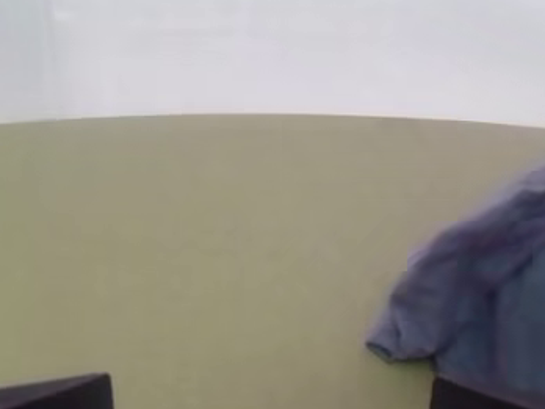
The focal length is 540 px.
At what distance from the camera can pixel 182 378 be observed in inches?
12.17

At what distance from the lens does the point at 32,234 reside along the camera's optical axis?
1.201 ft

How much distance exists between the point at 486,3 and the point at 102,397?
627mm

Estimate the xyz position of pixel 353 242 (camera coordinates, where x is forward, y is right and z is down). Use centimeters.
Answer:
(40.5, 6.1, 2.8)

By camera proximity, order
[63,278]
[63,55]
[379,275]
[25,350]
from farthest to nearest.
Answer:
[63,55] → [379,275] → [63,278] → [25,350]

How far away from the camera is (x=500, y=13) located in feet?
1.946

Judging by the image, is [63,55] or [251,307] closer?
[251,307]

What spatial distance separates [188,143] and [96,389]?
1.229ft

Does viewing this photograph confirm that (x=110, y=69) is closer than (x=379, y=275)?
No

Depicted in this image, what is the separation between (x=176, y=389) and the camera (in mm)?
304

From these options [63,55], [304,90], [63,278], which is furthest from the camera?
[304,90]

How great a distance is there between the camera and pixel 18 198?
0.389 m

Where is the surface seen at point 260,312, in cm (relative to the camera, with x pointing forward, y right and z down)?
(35.0, -0.8, 7.1)

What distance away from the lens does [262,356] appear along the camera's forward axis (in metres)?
0.327

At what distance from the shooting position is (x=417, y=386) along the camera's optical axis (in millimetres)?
326

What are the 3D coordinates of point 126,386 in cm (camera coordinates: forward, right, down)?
(29.9, -8.7, 10.7)

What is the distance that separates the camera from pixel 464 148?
51.7 cm

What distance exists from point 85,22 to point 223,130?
0.198 metres

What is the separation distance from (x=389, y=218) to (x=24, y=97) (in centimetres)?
41.6

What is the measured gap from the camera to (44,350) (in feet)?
1.003

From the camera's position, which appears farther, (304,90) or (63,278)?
(304,90)

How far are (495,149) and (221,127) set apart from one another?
28.0 centimetres

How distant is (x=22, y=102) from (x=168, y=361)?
0.394m
